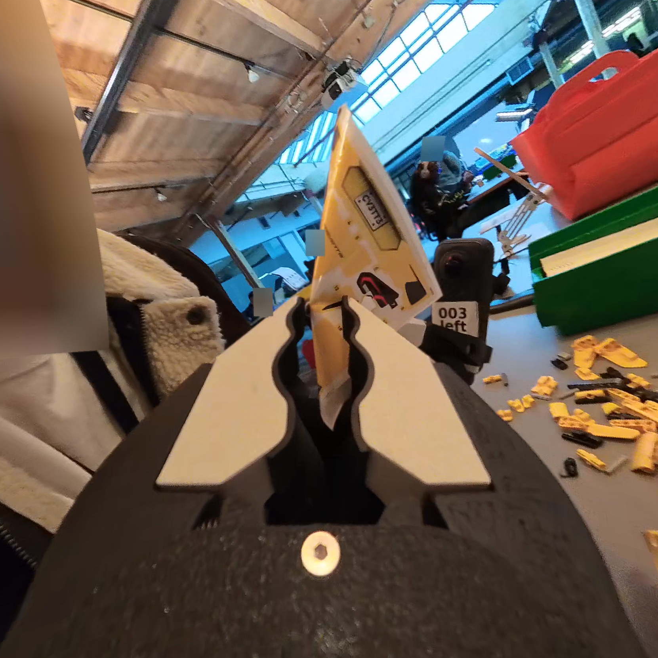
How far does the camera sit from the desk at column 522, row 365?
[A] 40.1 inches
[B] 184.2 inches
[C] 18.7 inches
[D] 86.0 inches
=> C
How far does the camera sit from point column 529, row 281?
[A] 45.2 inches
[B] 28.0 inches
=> B
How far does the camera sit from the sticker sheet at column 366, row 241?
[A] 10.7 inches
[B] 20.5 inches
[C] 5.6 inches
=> C
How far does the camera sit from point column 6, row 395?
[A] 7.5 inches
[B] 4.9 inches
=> A
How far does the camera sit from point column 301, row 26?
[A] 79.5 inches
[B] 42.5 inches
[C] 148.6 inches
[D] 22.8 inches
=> C
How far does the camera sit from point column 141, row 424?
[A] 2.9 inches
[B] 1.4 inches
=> A
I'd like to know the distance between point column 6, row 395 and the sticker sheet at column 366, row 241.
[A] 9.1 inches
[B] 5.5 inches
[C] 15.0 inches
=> A
